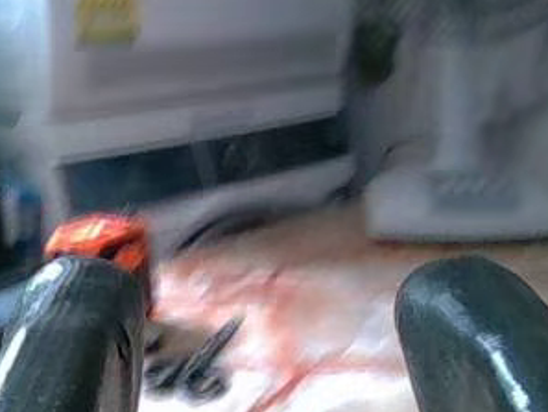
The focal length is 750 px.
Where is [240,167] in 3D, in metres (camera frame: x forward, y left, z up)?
(1.157, 0.055, 0.060)

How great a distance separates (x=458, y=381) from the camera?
86mm

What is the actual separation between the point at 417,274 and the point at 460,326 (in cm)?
2.1

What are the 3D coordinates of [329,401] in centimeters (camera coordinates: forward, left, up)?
(52.1, -3.8, -13.8)

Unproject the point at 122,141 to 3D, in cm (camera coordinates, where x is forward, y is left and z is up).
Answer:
(104.6, 21.7, 9.1)

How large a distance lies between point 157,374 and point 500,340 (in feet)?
1.680

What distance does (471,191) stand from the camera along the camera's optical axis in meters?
0.888

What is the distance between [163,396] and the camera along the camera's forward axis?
0.537 meters

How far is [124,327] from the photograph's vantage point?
0.088 metres

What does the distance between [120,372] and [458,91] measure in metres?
0.929

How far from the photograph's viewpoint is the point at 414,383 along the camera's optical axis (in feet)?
0.348

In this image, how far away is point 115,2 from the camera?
0.973m

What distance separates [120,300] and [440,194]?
2.697ft

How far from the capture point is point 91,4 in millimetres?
954

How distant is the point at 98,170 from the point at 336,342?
528 mm

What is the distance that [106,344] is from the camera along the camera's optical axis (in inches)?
3.10

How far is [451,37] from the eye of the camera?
34.21 inches

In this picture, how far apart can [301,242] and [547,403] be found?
2.717ft
